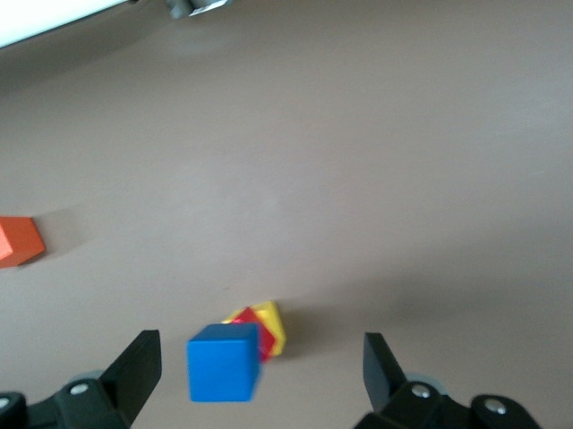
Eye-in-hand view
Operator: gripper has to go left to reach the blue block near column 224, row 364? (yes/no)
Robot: Yes
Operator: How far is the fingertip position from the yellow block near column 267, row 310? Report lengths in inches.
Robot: 9.1in away.
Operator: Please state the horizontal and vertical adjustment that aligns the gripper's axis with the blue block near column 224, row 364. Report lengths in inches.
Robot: The gripper should go 1.4in left and 2.4in down.
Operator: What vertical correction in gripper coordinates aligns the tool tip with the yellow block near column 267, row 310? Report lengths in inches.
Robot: Move 2.9in down.
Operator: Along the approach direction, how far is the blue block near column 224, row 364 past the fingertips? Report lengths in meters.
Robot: Close to 0.086m.
